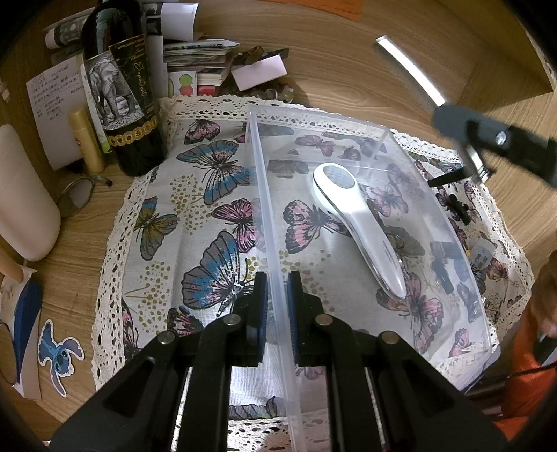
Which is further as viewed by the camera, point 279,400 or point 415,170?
point 415,170

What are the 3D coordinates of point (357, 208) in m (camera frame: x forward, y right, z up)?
(0.184, 0.071, 0.016)

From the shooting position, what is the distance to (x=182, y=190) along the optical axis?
203 millimetres

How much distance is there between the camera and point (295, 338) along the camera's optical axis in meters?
0.08

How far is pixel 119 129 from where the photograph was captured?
0.519 feet

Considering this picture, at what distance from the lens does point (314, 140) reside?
216mm

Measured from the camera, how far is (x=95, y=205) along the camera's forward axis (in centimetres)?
18.5

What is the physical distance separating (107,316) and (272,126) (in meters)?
0.23

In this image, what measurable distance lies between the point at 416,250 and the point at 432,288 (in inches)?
1.94

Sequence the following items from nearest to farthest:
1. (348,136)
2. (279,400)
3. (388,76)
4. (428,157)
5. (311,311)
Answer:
(311,311) < (279,400) < (348,136) < (388,76) < (428,157)

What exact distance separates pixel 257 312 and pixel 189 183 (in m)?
0.17

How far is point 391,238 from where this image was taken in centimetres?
21.3

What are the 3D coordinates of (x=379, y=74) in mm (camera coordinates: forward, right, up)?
(298, 193, 289)

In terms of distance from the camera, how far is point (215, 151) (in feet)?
0.78

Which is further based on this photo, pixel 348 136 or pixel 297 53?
pixel 297 53

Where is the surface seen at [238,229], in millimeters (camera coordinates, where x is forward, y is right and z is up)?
(187, -35, -3)

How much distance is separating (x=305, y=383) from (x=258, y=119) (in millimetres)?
227

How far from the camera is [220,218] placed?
19.0 cm

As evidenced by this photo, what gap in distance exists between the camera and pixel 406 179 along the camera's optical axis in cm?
19.0

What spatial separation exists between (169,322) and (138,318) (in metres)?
0.03

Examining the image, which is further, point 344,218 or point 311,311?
point 344,218

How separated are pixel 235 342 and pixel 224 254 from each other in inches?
4.23

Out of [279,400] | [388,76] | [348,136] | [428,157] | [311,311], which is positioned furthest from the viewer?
[428,157]
